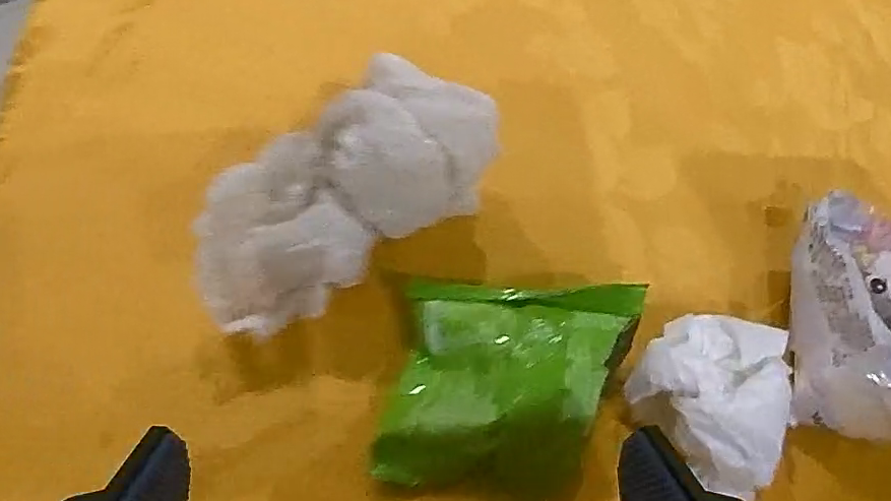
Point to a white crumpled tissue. [716, 393]
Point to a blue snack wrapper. not in frame
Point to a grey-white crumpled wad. [344, 204]
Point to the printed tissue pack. [867, 316]
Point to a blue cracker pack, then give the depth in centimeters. not in view
